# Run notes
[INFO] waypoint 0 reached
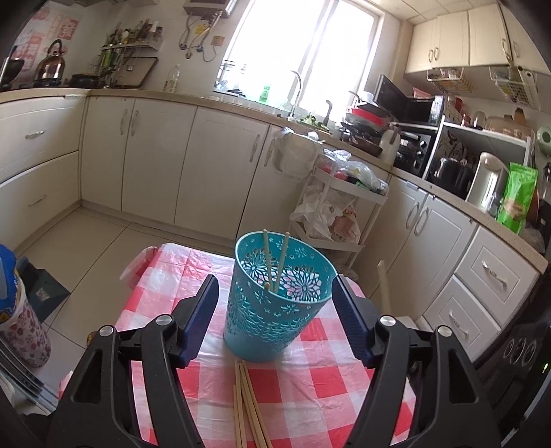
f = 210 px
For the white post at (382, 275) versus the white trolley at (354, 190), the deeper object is the white post.
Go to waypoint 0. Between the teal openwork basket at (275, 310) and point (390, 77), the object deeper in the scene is point (390, 77).
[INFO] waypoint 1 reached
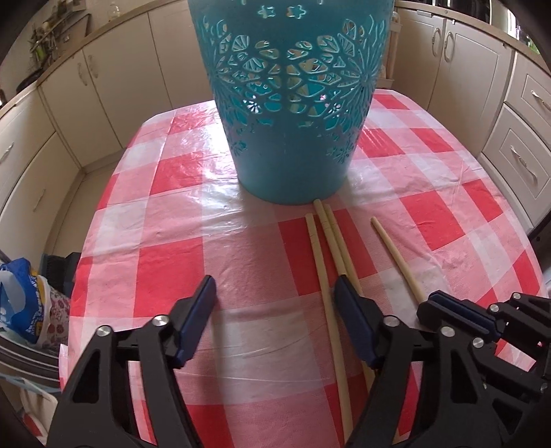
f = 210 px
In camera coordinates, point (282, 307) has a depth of 117 mm.
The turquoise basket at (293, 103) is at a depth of 90 mm.
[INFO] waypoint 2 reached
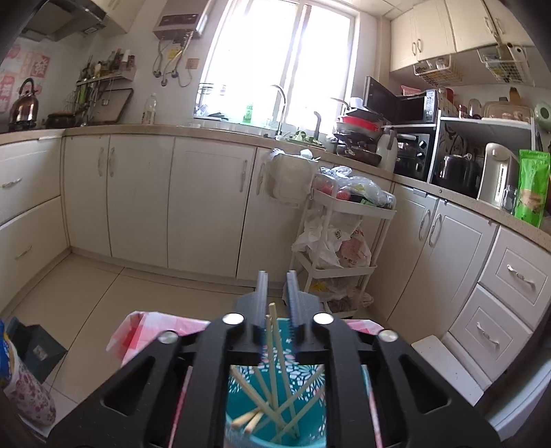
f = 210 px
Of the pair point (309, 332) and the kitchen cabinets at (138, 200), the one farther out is the kitchen cabinets at (138, 200).
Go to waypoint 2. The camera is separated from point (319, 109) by 1400 mm.
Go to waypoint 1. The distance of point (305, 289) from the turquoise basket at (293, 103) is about 103 mm.
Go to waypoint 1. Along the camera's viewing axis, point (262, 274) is 130 mm out.
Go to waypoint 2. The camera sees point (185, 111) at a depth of 1199 mm.
